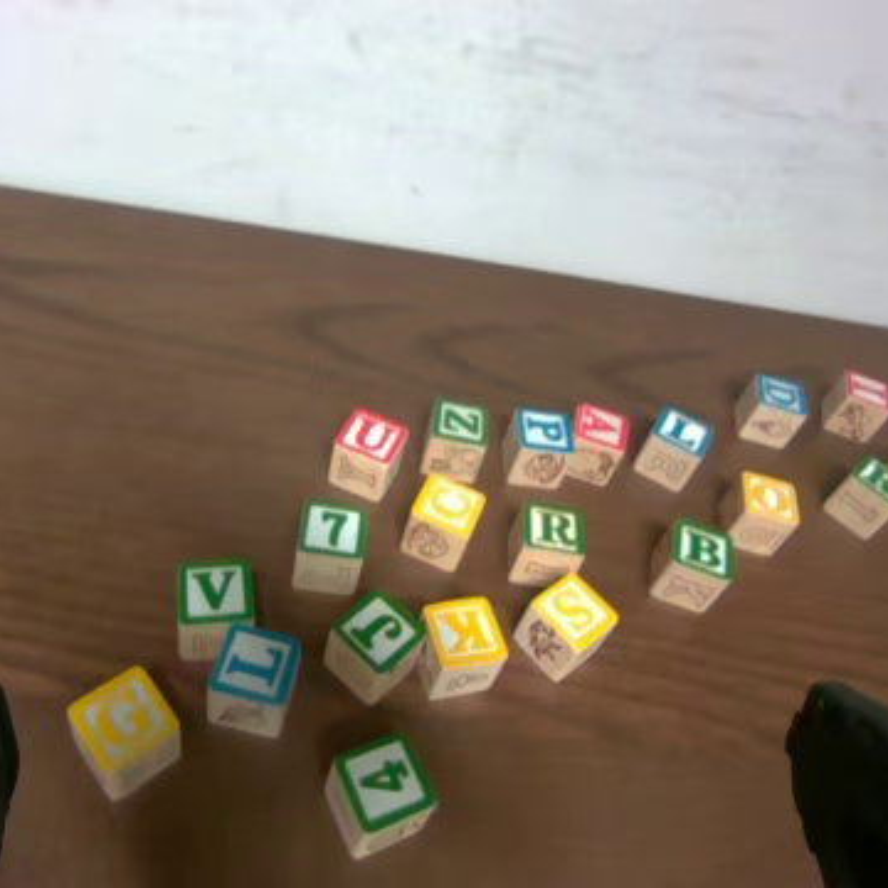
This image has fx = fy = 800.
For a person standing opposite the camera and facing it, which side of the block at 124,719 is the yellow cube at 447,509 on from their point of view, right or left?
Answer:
left
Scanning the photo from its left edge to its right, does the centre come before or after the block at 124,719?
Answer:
after
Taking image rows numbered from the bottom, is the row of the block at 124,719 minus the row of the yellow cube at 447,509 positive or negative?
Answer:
negative
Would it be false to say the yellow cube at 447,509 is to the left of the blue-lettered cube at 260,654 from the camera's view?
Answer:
yes
